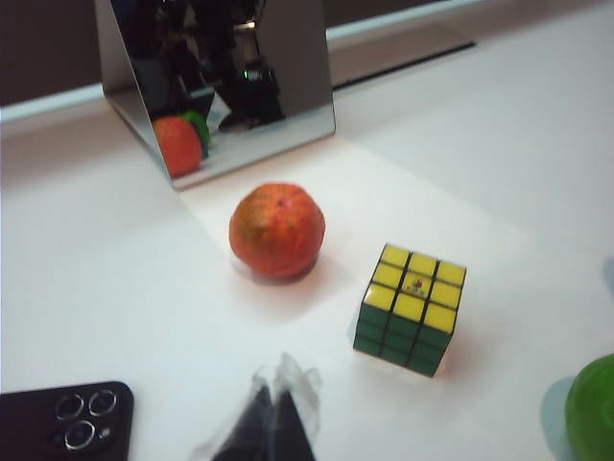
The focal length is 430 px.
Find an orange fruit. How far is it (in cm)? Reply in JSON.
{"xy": [275, 231], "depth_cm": 30.8}
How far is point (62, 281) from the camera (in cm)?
34.4
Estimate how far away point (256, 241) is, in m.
0.312
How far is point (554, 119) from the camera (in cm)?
54.3
